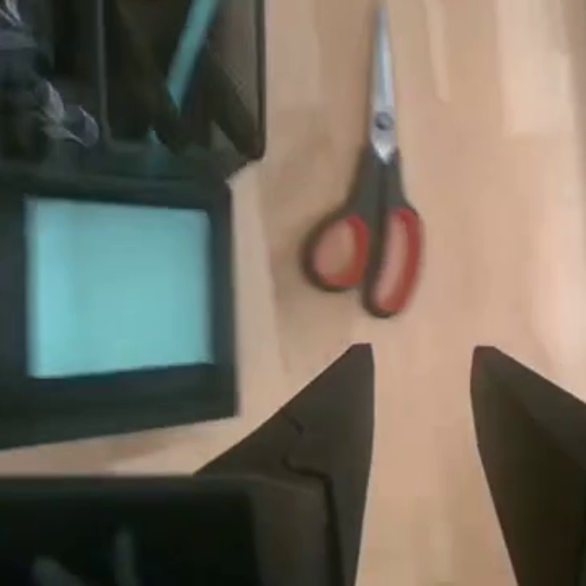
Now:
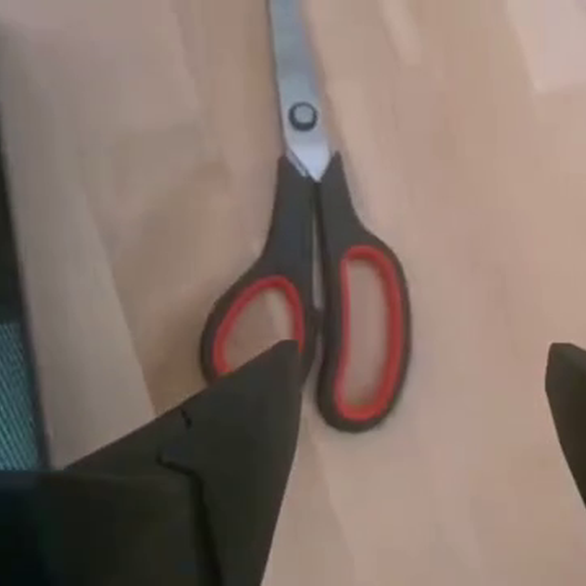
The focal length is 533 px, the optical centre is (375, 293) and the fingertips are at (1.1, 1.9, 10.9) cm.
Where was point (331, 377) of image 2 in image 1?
[372, 287]
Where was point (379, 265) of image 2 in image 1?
[409, 223]
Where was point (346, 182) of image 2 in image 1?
[401, 168]
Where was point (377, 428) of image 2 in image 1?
[390, 320]
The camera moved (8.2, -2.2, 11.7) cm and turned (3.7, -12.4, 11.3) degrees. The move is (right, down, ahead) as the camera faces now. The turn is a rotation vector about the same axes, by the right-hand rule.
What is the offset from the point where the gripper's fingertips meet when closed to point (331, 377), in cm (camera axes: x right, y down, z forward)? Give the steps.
In image 1: (372, 287)
Lens distortion: small
With the camera's turn undone = (372, 287) rotated by (-3.7, 12.4, -11.3) degrees = (491, 311)
Disparity in x = 491 - 331 = 160 px
Pixels from centre = 491 - 375 = 116 px
Depth = (focal length * move right - pixels from centre * move ahead) / disparity = (533 * 8.2 - 116 * 11.7) / 160 = (4370.6 - 1357.2) / 160 = 3013.4 / 160 = 18.8 cm
Right of the camera = (x - centre x) * depth / focal length = (331 - 375) * 18.8 / 533 = -1.6 cm
Down from the camera = (y - centre y) * depth / focal length = (377 - 293) * 18.8 / 533 = 3.0 cm
Offset = (right, down, depth) - fingertips = (-1.6, 3.0, 18.8) - (1.1, 1.9, 10.9) = (-2.7, 1.1, 7.9) cm
Between the fingers? no
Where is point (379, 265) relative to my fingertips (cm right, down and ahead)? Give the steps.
In image 1: (409, 223)
Lens distortion: small
With the camera's turn undone = (409, 223) rotated by (-3.7, 12.4, -11.3) degrees = (515, 239)
Disparity in x = 515 - 379 = 136 px
Pixels from centre = 515 - 375 = 140 px
Depth = (focal length * move right - pixels from centre * move ahead) / disparity = (533 * 8.2 - 140 * 11.7) / 136 = (4370.6 - 1638) / 136 = 2732.6 / 136 = 20.1 cm
Right of the camera = (x - centre x) * depth / focal length = (379 - 375) * 20.1 / 533 = 0.2 cm
Down from the camera = (y - centre y) * depth / focal length = (265 - 293) * 20.1 / 533 = -1.1 cm
Offset = (right, down, depth) - fingertips = (0.2, -1.1, 20.1) - (1.1, 1.9, 10.9) = (-0.9, -3.0, 9.2) cm
Between the fingers? no
